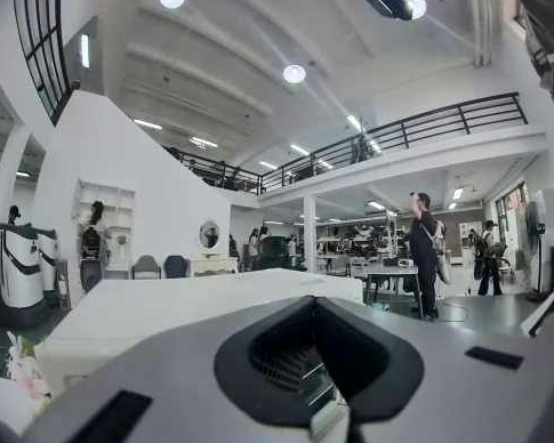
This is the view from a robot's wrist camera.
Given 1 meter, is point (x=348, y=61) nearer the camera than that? no
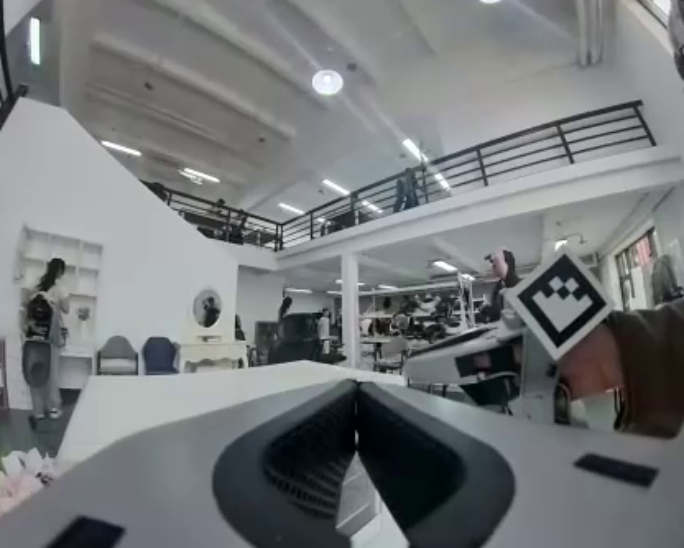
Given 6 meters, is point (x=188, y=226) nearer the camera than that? yes
